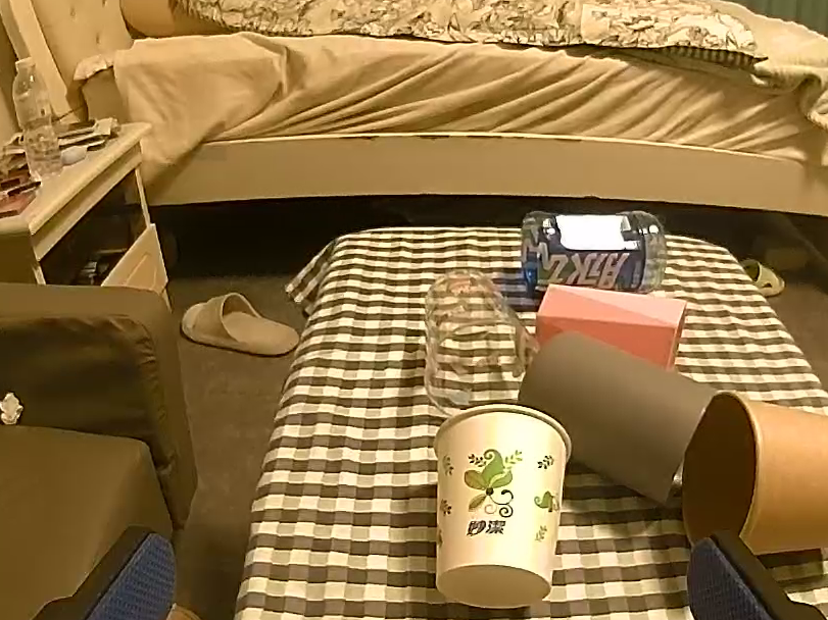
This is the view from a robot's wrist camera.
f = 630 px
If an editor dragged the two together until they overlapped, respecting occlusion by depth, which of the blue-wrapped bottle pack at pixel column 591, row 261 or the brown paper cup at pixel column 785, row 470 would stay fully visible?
the brown paper cup

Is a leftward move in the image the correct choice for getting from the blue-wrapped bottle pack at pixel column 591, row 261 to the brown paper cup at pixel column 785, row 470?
no

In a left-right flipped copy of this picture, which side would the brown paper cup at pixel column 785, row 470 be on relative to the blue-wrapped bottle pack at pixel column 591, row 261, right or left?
left

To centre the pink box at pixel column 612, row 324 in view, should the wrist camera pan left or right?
right

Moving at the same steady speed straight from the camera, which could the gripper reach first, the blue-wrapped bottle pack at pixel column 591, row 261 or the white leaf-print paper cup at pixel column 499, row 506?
the white leaf-print paper cup

